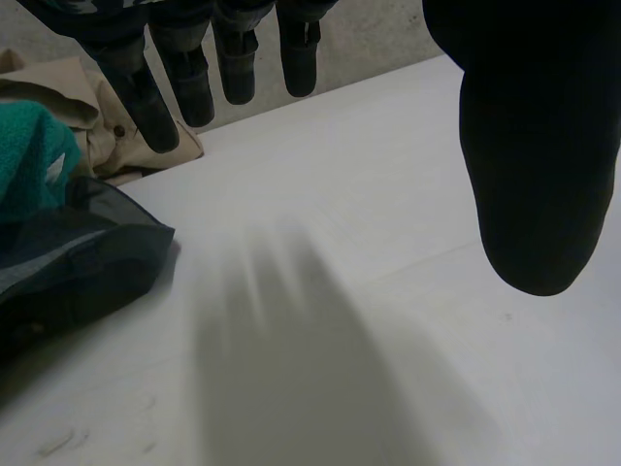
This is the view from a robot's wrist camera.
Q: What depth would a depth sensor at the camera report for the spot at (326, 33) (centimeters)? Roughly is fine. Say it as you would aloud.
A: sixty-six centimetres
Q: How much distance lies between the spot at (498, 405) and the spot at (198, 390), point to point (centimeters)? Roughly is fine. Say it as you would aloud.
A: fourteen centimetres
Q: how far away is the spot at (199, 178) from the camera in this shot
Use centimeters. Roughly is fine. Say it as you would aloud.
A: forty-six centimetres
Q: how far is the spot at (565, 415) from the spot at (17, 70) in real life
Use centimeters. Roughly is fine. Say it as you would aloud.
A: sixty-one centimetres
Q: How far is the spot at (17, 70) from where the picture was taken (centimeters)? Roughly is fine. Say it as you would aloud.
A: forty-six centimetres
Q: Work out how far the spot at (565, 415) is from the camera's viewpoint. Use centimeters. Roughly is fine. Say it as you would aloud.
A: fourteen centimetres
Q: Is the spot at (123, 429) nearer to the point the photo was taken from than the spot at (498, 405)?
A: no
